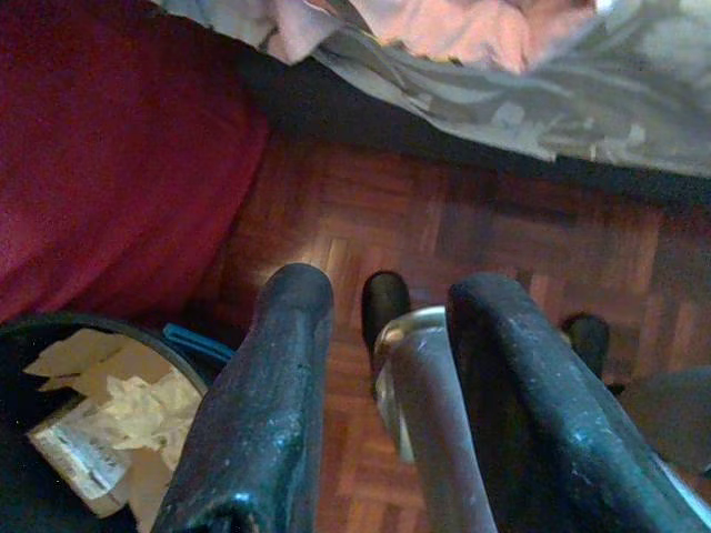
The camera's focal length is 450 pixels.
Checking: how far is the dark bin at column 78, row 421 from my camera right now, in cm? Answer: 53 centimeters
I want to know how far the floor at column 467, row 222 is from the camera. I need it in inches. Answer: 25 inches
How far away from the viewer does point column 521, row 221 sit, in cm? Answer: 65 centimeters
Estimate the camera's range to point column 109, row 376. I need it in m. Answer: 0.53 meters
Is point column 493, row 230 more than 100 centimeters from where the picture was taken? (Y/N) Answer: N
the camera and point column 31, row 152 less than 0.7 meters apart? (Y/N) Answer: Y
